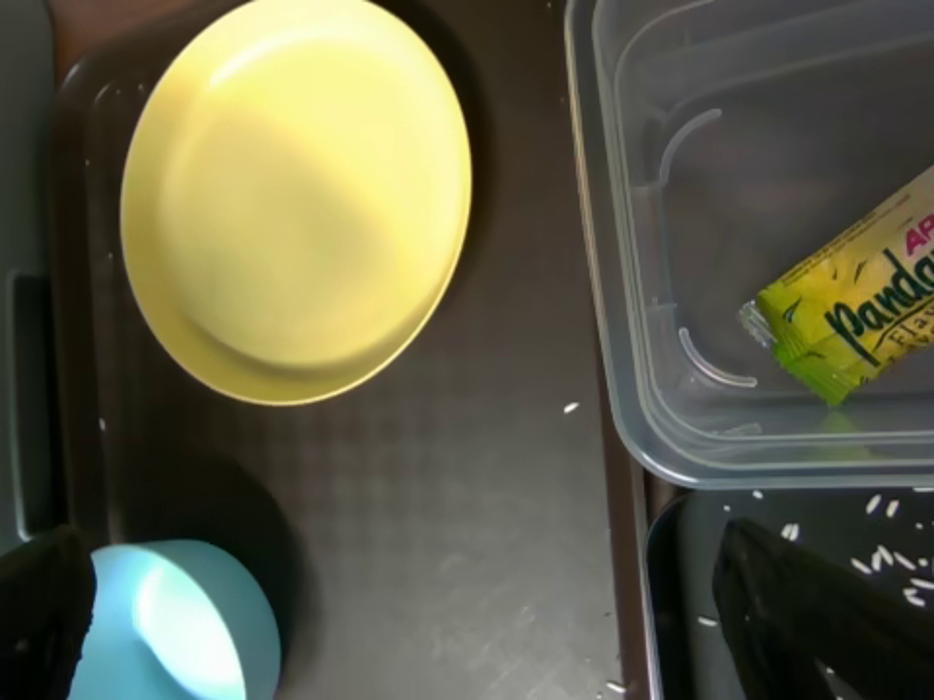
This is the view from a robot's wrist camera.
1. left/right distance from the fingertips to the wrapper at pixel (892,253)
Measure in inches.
Right 6.1 in
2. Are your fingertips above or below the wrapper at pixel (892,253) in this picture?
Below
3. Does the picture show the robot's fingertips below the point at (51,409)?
Yes
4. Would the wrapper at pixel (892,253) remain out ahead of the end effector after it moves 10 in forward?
No
